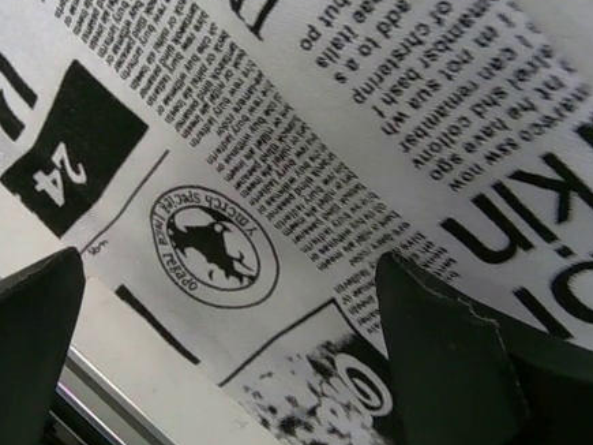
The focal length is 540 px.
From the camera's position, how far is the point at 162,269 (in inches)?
7.75

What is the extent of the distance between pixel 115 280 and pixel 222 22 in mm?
123

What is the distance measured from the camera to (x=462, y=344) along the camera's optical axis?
9.7 centimetres

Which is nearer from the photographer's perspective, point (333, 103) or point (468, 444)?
point (468, 444)

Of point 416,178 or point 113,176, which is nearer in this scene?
point 416,178

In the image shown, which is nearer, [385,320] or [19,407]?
[19,407]

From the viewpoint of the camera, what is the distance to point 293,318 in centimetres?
18.0

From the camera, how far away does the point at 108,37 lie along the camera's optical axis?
6.08 inches

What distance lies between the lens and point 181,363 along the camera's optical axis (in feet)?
0.747

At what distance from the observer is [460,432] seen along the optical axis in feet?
0.321

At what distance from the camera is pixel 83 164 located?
0.611ft

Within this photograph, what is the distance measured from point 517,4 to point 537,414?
0.081 metres

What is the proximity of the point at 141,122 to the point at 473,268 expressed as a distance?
10.7cm

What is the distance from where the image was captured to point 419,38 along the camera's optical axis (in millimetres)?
121

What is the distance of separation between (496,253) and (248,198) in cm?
7.1

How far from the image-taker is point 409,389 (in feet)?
0.413

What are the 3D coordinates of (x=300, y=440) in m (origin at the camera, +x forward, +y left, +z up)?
(0.207, -0.001, -0.083)

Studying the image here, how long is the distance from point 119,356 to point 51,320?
0.132m

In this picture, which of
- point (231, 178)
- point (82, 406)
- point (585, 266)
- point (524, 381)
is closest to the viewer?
point (524, 381)

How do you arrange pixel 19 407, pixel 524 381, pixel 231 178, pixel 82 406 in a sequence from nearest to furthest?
pixel 524 381, pixel 19 407, pixel 231 178, pixel 82 406

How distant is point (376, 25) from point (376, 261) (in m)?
0.065

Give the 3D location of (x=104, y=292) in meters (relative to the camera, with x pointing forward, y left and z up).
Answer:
(0.226, 0.083, -0.030)

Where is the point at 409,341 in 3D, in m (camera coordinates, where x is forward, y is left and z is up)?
(0.126, -0.026, -0.027)
